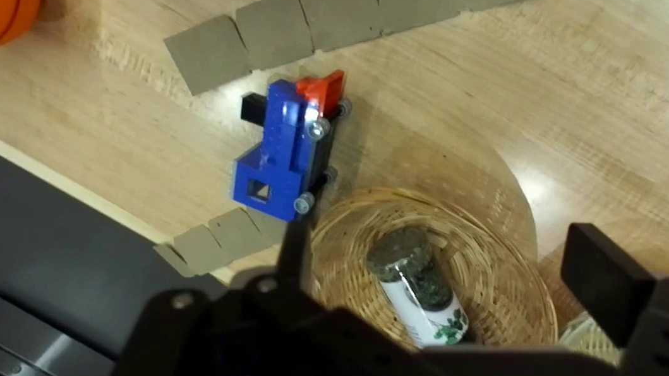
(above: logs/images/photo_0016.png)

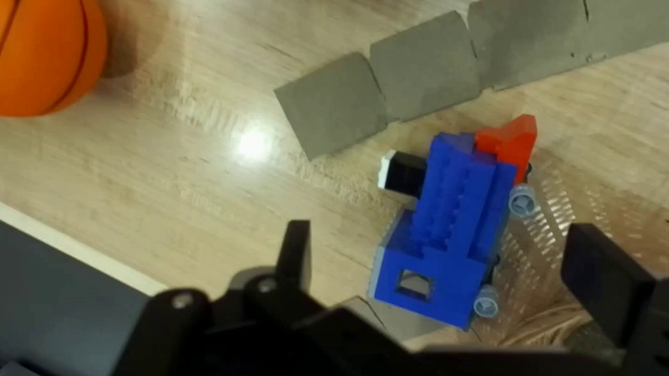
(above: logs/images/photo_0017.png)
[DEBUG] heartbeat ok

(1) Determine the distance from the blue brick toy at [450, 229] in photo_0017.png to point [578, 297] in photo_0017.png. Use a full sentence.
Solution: Measured point to point, the blue brick toy at [450, 229] in photo_0017.png and point [578, 297] in photo_0017.png are 7.5 cm apart.
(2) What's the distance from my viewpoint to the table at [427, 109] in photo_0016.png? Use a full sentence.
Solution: Looking through the camera, the table at [427, 109] in photo_0016.png is about 31.9 cm away.
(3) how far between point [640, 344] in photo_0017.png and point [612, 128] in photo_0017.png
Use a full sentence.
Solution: The distance from point [640, 344] in photo_0017.png to point [612, 128] in photo_0017.png is 17.1 cm.
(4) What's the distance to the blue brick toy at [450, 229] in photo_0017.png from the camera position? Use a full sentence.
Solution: From the lens, the blue brick toy at [450, 229] in photo_0017.png is about 21.5 cm away.
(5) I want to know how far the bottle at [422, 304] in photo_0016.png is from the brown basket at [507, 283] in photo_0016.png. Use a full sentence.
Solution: A string stretched from the bottle at [422, 304] in photo_0016.png to the brown basket at [507, 283] in photo_0016.png would measure 7.1 cm.
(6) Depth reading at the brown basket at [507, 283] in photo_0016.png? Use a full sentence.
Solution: The camera sees the brown basket at [507, 283] in photo_0016.png at a depth of 35.1 cm.
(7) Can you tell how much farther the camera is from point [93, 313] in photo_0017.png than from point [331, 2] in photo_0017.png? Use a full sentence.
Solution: The depth of point [93, 313] in photo_0017.png minus the depth of point [331, 2] in photo_0017.png comes out to 167.3 cm.
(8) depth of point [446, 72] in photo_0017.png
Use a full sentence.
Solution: Seen from the camera, point [446, 72] in photo_0017.png lies at a depth of 23.3 cm.
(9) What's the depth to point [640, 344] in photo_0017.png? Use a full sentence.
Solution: The distance between the lens and point [640, 344] in photo_0017.png is 8.5 cm.
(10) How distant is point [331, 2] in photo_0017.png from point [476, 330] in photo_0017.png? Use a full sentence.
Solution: The 3D distance between point [476, 330] in photo_0017.png and point [331, 2] in photo_0017.png comes to 21.4 cm.
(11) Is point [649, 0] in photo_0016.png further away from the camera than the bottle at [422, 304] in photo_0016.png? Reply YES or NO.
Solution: NO
